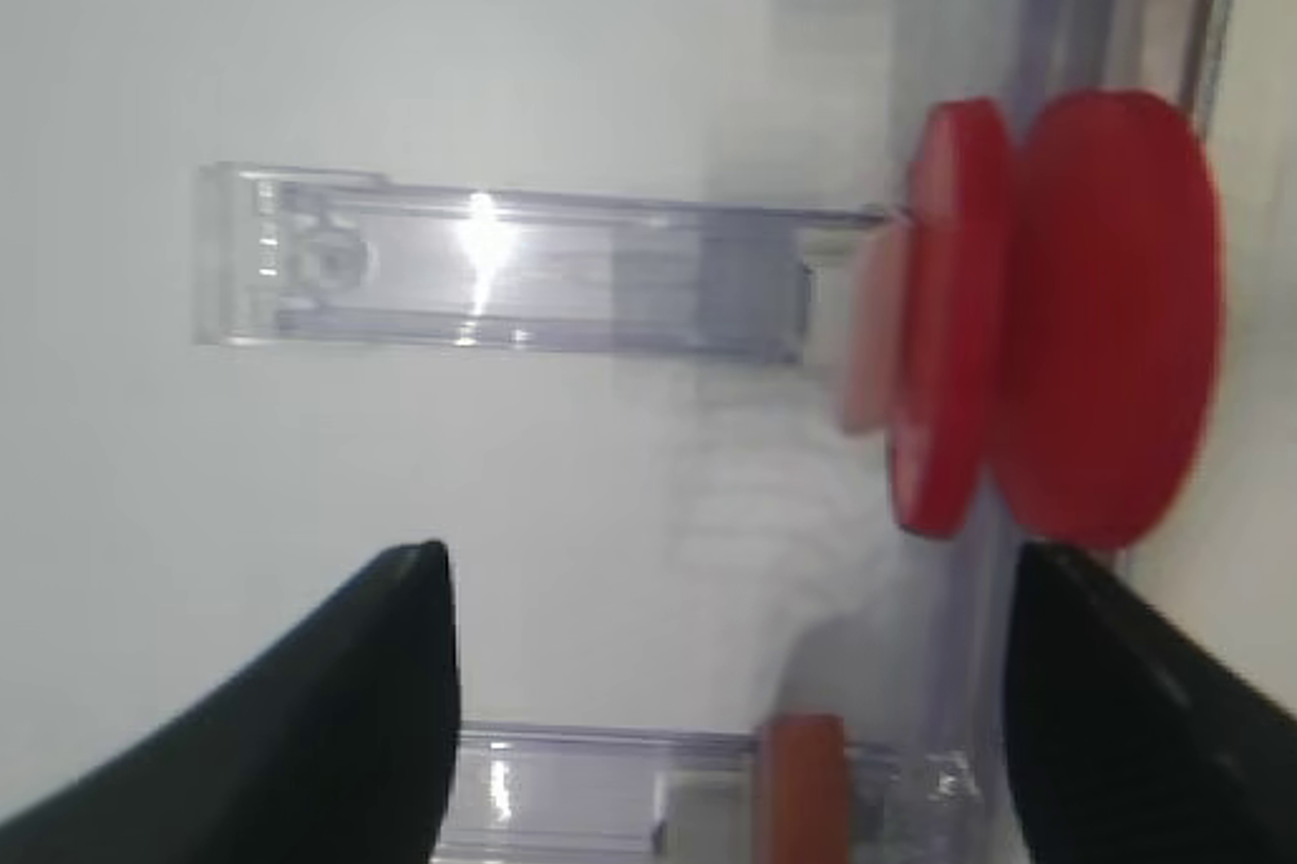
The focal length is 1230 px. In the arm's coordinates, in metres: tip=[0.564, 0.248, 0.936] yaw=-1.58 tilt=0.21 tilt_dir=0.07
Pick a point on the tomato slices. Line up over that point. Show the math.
Tomato slices: pixel (1061, 311)
Where the gripper would land: (734, 318)
Error right in the picture ≈ 0.056 m
Error up in the picture ≈ 0.013 m
Picture right, in the arm's axes = (cos(yaw), sin(yaw)) = (cos(-1.58), sin(-1.58)) = (-0.009, -1.000)
Picture up, in the arm's axes = (-sin(yaw), cos(yaw)) = (1.000, -0.009)
Move = error right × picture right + error up × picture up = 0.056 × (-0.009, -1.000) + 0.013 × (1.000, -0.009) = (0.012, -0.056) m
Target = tip + move = (0.564, 0.248) + (0.012, -0.056) = (0.576, 0.192) m
Length of the move = √(0.012² + (-0.056)²) = 0.057 m
Already lined up (within 0.02 m)? 0.057 ≥ 0.02, so no
